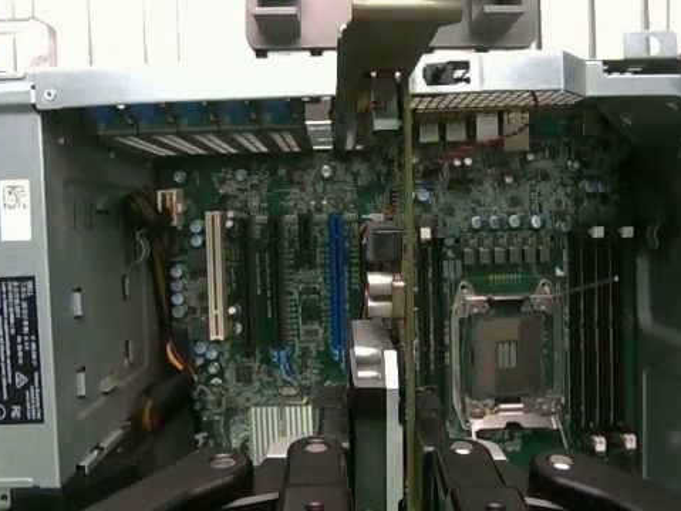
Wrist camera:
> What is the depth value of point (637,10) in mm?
396 mm
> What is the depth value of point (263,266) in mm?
385 mm
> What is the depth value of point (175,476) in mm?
96 mm
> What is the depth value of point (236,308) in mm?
384 mm
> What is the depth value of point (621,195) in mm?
382 mm
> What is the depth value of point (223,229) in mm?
379 mm
